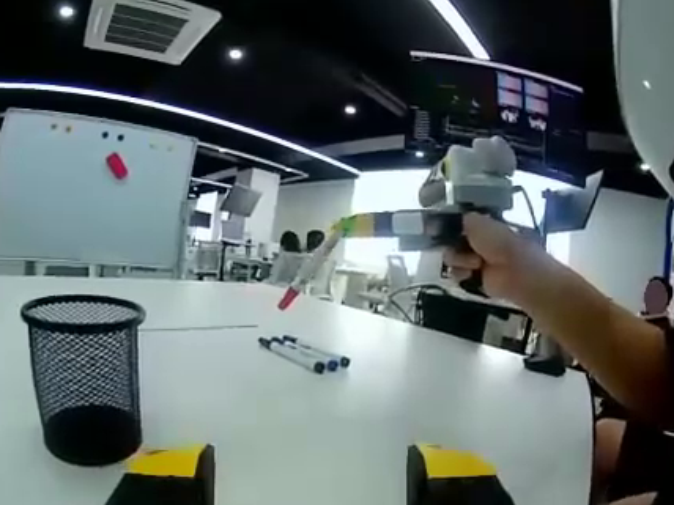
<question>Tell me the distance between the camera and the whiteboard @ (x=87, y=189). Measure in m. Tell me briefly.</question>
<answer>Roughly 1.030 m.</answer>
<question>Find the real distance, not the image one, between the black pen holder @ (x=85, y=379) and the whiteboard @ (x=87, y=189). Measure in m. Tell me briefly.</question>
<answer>Approximately 1.264 m.</answer>
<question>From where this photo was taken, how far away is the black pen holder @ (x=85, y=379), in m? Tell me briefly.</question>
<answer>0.139 m.</answer>
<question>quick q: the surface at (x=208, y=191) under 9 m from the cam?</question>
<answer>Yes</answer>
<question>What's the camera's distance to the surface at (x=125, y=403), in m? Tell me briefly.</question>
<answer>About 0.161 m.</answer>
